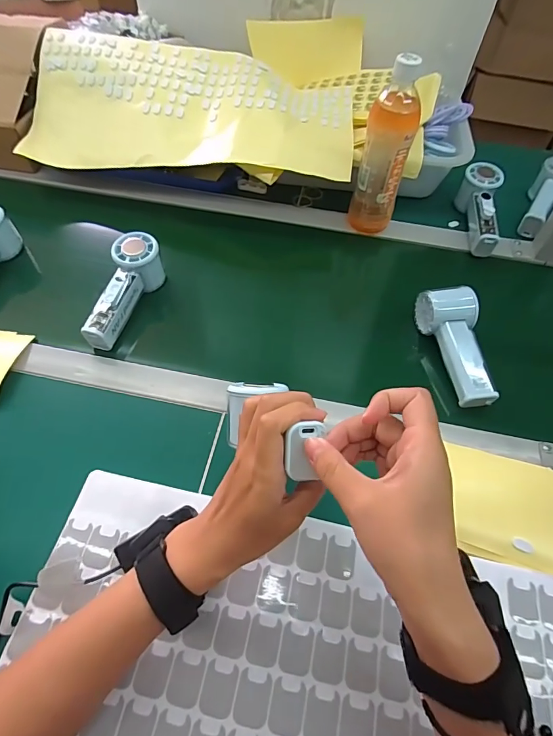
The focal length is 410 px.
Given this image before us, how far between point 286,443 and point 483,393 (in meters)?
0.291

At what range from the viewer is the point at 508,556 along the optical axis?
1.239ft

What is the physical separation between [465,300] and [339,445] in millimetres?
312

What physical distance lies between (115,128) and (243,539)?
0.617 m

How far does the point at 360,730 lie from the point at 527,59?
2.388 m

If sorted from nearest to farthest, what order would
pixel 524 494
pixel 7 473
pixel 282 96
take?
pixel 524 494, pixel 7 473, pixel 282 96

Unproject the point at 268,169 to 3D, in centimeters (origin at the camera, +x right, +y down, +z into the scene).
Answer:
(-1.1, -27.8, 56.9)

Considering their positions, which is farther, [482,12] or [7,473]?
[482,12]

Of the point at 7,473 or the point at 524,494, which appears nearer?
the point at 524,494

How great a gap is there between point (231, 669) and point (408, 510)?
214 millimetres

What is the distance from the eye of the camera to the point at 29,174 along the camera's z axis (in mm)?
671

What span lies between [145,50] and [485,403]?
2.351 ft

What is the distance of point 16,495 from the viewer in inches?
17.02

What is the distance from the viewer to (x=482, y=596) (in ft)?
0.864

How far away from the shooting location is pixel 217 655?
321mm

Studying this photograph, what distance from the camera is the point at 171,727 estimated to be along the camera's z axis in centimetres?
30.0

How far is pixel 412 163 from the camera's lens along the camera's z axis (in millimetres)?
591

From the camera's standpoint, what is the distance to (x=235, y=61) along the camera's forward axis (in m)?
0.633

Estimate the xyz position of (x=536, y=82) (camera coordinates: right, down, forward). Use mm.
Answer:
(1140, -1252, 1784)

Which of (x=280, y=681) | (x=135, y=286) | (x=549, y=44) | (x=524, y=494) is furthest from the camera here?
(x=549, y=44)

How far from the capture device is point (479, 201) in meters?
0.599

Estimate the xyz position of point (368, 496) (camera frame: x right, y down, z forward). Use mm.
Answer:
(51, 72, 227)

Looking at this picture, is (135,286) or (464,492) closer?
(464,492)
